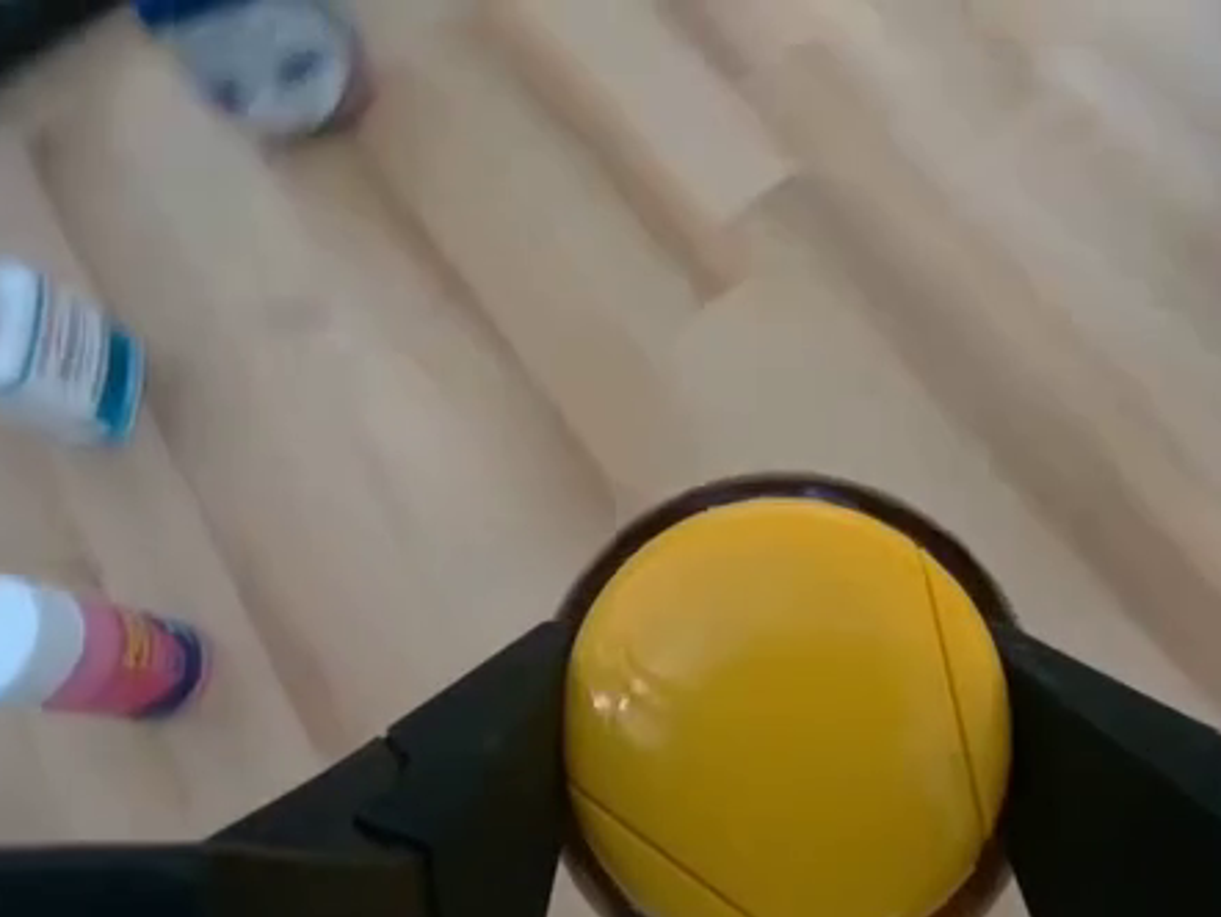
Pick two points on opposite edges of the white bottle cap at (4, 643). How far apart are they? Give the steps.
Actual size ~ 3.8 cm
Endpoints: (4, 575), (4, 702)
Size in pixels = 702 - 575 = 127 px
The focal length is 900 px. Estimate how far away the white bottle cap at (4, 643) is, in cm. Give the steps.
Depth = focal length * actual size / size in pixels = 900 * 3.8 / 127 = 26.9 cm
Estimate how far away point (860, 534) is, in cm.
9.6
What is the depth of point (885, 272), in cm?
33.6
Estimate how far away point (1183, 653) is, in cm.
27.9
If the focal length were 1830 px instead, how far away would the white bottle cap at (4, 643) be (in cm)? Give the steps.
Depth = focal length * actual size / size in pixels = 1830 * 3.8 / 127 = 54.8 cm
